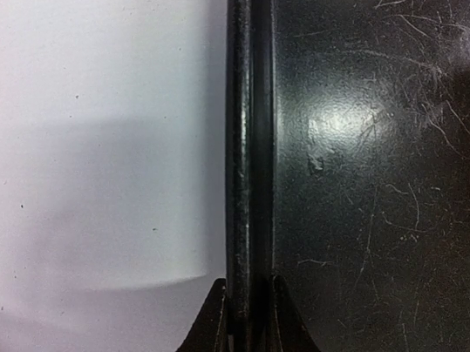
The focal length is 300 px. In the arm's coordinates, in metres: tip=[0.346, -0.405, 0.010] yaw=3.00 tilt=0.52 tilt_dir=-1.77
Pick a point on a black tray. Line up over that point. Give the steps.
Black tray: at (381, 49)
Where the gripper would land: (247, 288)
Error right in the image ≈ 0.050 m
Error up in the image ≈ 0.085 m
Image right, in the arm's axes = (cos(yaw), sin(yaw)) = (cos(3.00), sin(3.00)) = (-0.990, 0.141)
Image up, in the arm's axes = (-sin(yaw), cos(yaw)) = (-0.141, -0.990)
Move = error right · image right + error up · image up = 0.050 · (-0.990, 0.141) + 0.085 · (-0.141, -0.990) = (-0.061, -0.077) m
Goal = tip + move = (0.346, -0.405) + (-0.061, -0.077) = (0.285, -0.482) m
Length of the move = √((-0.061)² + (-0.077)²) = 0.098 m
Lined up to begin with (within 0.02 m)? 0.098 ≥ 0.02, so no
